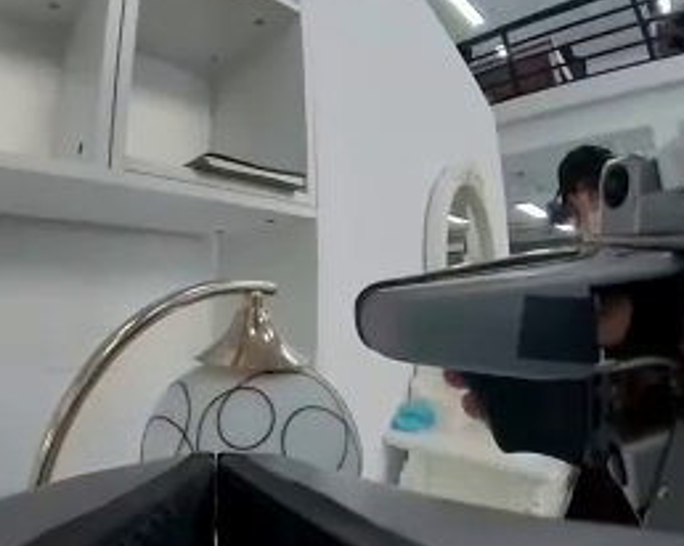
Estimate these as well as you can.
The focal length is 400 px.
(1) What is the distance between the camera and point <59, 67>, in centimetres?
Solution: 46.1
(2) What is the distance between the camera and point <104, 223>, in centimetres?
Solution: 53.1
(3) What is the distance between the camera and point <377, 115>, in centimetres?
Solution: 116.0
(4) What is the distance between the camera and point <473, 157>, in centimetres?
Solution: 175.3
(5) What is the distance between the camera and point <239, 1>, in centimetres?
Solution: 49.7
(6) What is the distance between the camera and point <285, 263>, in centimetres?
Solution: 57.9
